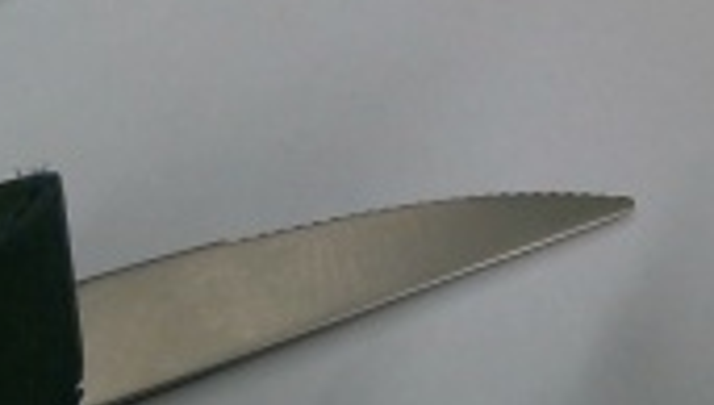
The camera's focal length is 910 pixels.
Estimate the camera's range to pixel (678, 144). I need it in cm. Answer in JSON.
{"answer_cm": 17.4}
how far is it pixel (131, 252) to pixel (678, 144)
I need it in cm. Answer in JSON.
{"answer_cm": 10.4}
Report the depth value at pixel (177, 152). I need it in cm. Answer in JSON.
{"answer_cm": 16.6}
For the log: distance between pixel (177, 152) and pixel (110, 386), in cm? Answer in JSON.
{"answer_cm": 4.4}
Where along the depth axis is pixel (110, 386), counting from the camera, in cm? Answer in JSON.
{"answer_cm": 14.2}
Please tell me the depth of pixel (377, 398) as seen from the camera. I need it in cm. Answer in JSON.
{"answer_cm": 14.5}
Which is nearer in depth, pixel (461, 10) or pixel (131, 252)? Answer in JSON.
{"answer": "pixel (131, 252)"}
